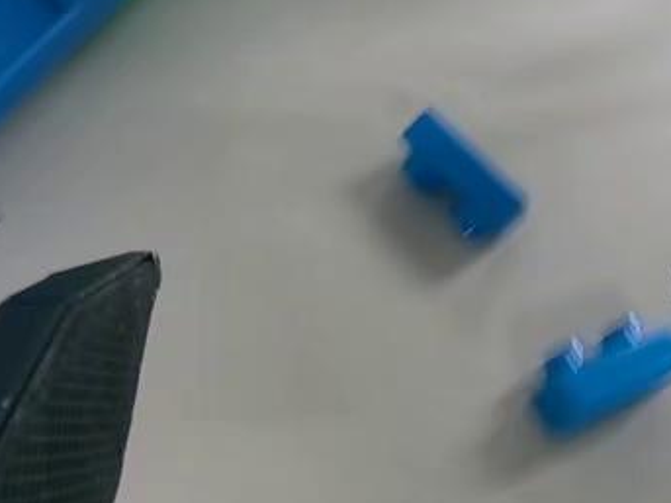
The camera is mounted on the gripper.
1. What is the longest dimension of the blue block at pixel (447, 169)? Use cm. Roughly is fine.
About 3 cm.
2. Confirm or deny: the blue block at pixel (447, 169) is wider than 3 cm. Answer yes or no.
No.
3. What's the distance to the blue block at pixel (447, 169) from the camera position? Use cm. Roughly is fine.
About 18 cm.
